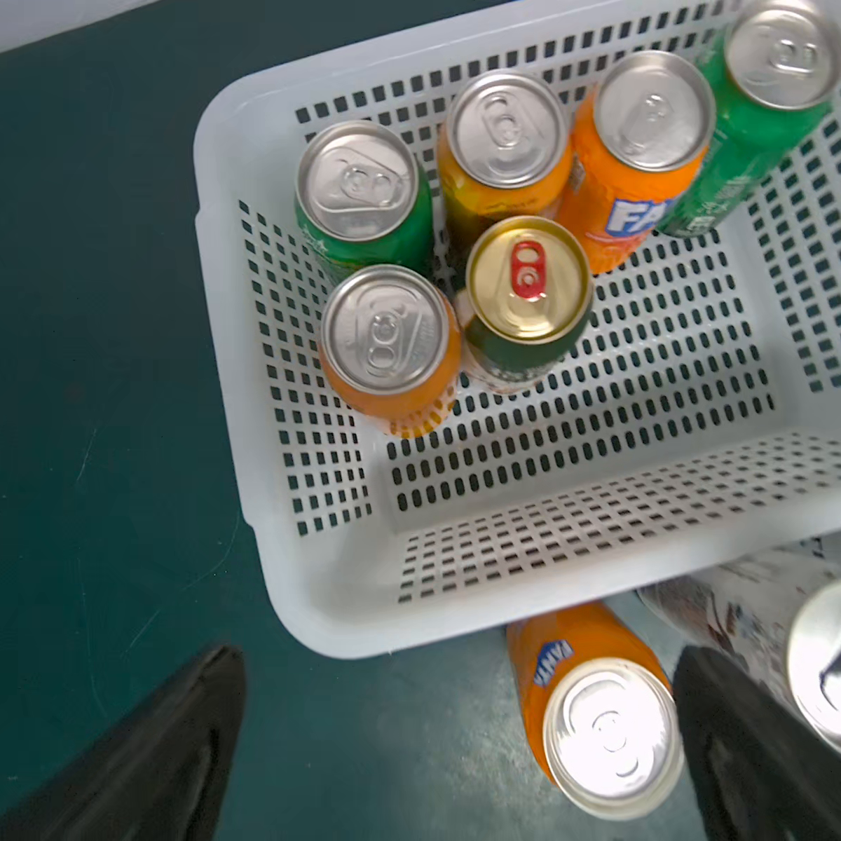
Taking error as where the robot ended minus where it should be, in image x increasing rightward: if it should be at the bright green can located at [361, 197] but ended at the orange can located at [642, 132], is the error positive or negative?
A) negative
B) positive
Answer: B
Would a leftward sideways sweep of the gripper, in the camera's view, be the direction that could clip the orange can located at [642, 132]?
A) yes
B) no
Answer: B
